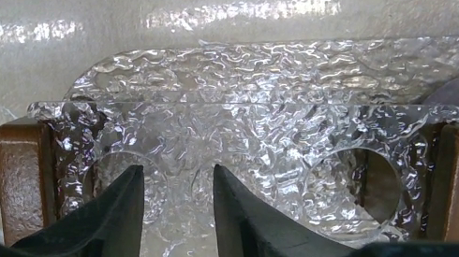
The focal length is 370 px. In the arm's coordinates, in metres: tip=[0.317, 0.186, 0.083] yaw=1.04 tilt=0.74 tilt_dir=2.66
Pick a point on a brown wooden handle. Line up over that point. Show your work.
Brown wooden handle: pixel (22, 181)
Where the gripper would land: (178, 171)
Gap right in the picture ~ -0.059 m
Gap up in the picture ~ -0.001 m
Picture right, in the arm's axes = (cos(yaw), sin(yaw)) = (cos(1.04), sin(1.04)) = (0.506, 0.862)
Picture up, in the arm's axes = (-sin(yaw), cos(yaw)) = (-0.862, 0.506)
Move = gap right * picture right + gap up * picture up = -0.059 * (0.506, 0.862) + (-0.001) * (-0.862, 0.506) = (-0.029, -0.051) m
New position = tip + move = (0.317, 0.186) + (-0.029, -0.051) = (0.288, 0.135) m
Length of the move = sqrt((-0.029)**2 + (-0.051)**2) = 0.059 m
Lined up before the move (within 0.02 m)? 0.059 >= 0.02, so no
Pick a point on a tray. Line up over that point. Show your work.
Tray: pixel (249, 110)
Where the gripper would land: (178, 171)
Gap right in the picture ~ 0.028 m
Gap up in the picture ~ 0.026 m
Picture right, in the arm's axes = (cos(yaw), sin(yaw)) = (cos(1.04), sin(1.04)) = (0.506, 0.862)
Picture up, in the arm's axes = (-sin(yaw), cos(yaw)) = (-0.862, 0.506)
Move = gap right * picture right + gap up * picture up = 0.028 * (0.506, 0.862) + 0.026 * (-0.862, 0.506) = (-0.008, 0.037) m
New position = tip + move = (0.317, 0.186) + (-0.008, 0.037) = (0.309, 0.223) m
Length of the move = sqrt((-0.008)**2 + 0.037**2) = 0.038 m
Lined up before the move (within 0.02 m)? 0.038 >= 0.02, so no
